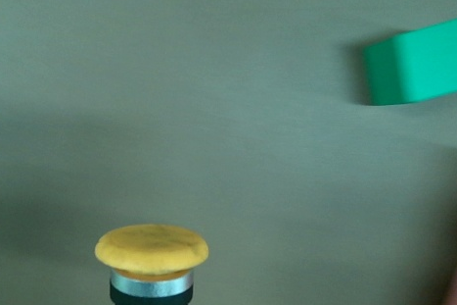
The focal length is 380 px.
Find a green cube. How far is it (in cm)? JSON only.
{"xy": [430, 62], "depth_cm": 26.3}
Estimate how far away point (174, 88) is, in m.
0.314
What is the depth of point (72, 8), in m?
0.301
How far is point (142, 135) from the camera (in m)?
0.320
